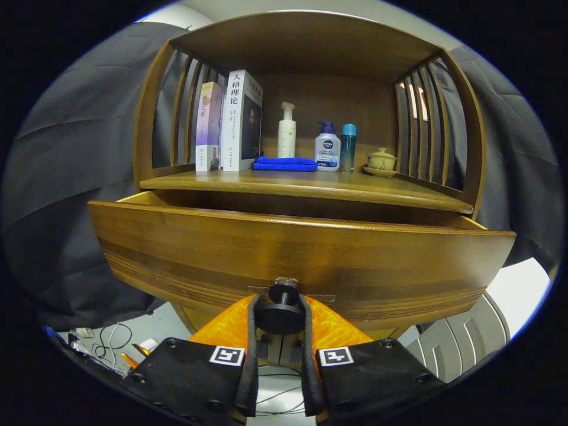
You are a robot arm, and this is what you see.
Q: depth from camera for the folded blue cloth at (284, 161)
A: roughly 39.2cm
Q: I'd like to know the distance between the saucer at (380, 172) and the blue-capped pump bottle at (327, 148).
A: roughly 14.4cm
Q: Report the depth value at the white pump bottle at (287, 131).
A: roughly 42.3cm
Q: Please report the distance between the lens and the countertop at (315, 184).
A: roughly 24.4cm
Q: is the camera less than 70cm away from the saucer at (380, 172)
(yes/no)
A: yes
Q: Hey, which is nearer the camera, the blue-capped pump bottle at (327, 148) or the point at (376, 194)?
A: the point at (376, 194)
